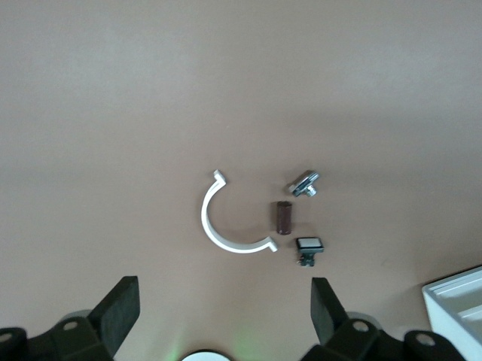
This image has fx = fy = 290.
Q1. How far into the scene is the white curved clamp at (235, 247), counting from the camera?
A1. 23.2 inches

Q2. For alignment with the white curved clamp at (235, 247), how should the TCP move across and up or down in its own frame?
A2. left 0.3 inches / down 4.1 inches

